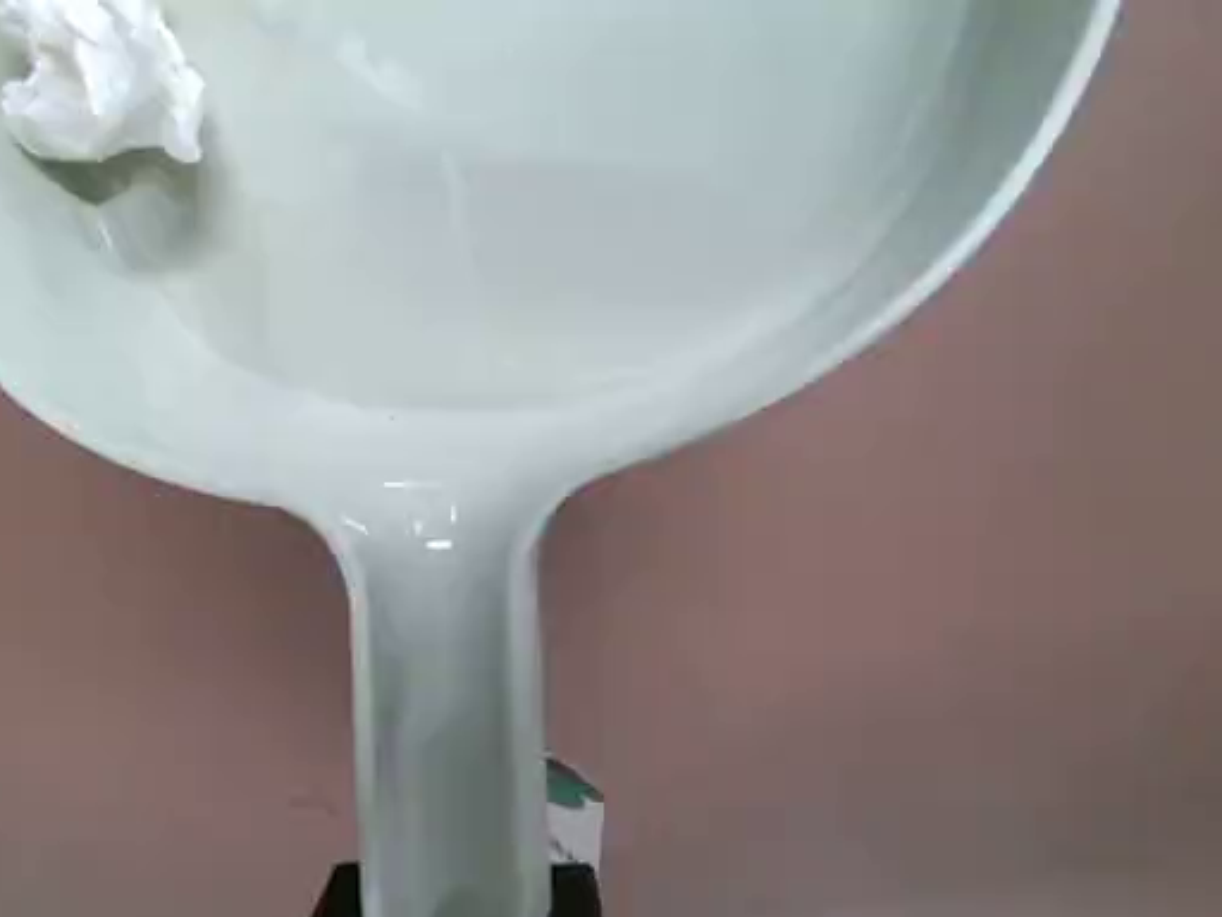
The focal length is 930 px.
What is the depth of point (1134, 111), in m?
0.362
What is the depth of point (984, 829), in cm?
42.3
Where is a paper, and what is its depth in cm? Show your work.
Location: (99, 75)
Edges: (10, 82), (201, 82)
Size in pixels = 201 − 10 = 191 px
True size ≈ 3.8 cm
Distance from the camera = focal length × true size / size in pixels = 930 × 3.8 / 191 = 18.5 cm
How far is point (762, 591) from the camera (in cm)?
40.3
